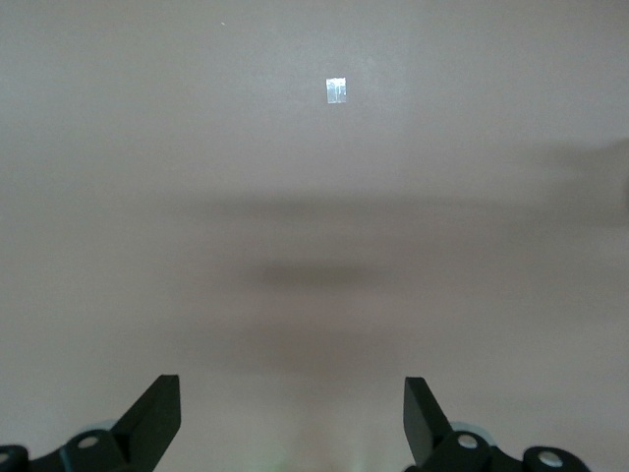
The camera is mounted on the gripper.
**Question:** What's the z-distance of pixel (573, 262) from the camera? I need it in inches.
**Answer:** 21.9 in

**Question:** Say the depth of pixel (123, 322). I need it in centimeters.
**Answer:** 60.0 cm

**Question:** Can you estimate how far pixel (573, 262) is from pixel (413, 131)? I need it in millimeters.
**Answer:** 310 mm

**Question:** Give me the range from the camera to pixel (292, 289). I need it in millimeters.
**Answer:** 577 mm

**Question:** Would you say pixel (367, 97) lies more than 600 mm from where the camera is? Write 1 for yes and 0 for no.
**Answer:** 0

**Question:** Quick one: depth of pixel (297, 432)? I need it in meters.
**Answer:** 0.649 m

